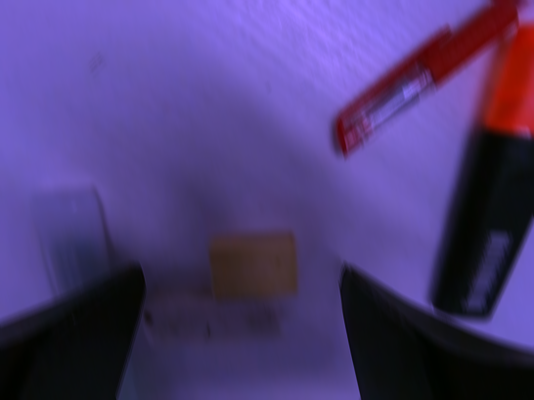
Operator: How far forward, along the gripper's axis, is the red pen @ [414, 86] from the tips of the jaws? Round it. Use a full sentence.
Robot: Moving straight along its axis, the tool tip reaches the level of the red pen @ [414, 86] after 0.03 meters.
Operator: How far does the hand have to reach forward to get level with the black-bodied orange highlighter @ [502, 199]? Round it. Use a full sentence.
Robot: Looking down the gripper's axis, the fingertips are behind the black-bodied orange highlighter @ [502, 199] by 0.01 meters.
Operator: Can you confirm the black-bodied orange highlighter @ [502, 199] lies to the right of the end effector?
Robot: Yes.
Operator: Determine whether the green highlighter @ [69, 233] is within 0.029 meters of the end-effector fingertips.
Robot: No.
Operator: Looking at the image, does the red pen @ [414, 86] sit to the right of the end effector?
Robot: Yes.
